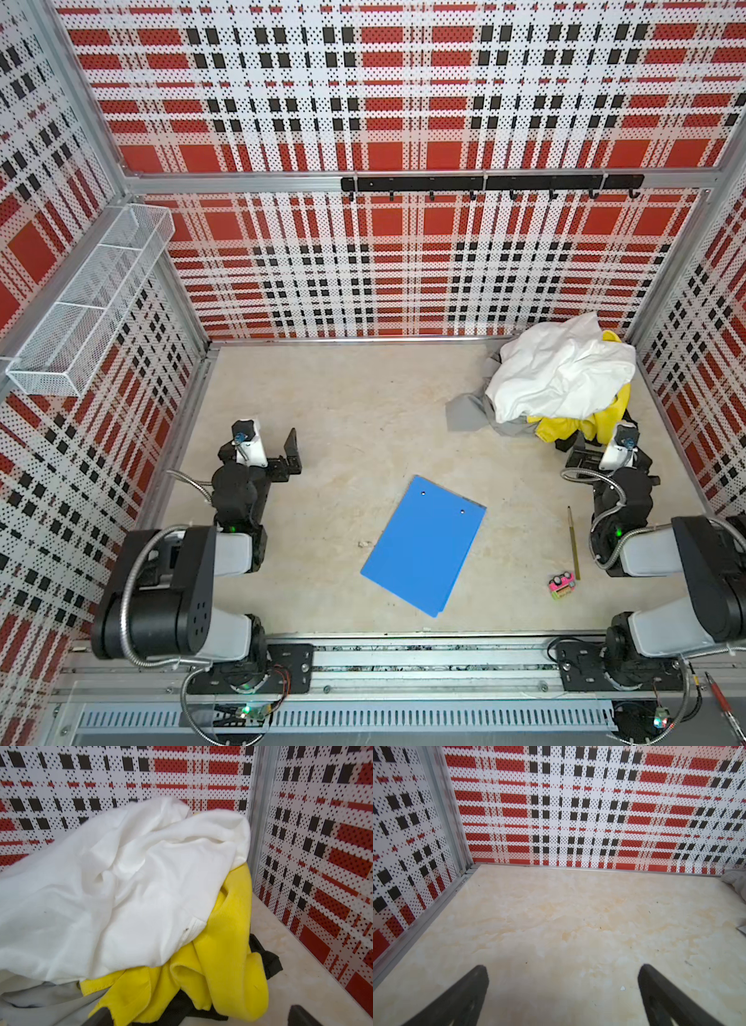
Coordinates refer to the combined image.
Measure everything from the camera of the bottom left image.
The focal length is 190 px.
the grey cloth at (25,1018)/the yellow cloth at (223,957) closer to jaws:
the yellow cloth
